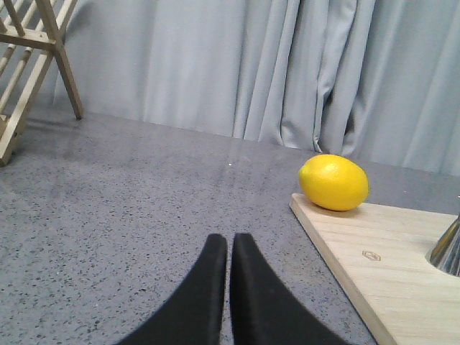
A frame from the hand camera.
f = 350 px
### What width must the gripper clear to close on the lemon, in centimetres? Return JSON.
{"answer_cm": 7.9}

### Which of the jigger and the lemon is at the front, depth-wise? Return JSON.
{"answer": "jigger"}

